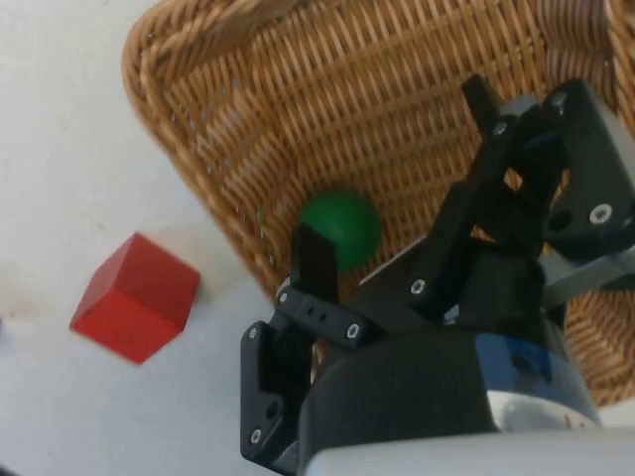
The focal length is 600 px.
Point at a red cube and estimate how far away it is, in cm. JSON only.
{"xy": [134, 297], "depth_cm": 33.8}
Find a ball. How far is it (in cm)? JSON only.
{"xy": [343, 226], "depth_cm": 28.9}
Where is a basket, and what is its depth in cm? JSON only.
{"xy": [248, 130], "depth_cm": 28.8}
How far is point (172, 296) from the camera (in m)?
0.36
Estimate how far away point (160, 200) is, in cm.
35.1
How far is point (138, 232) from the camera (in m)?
0.37
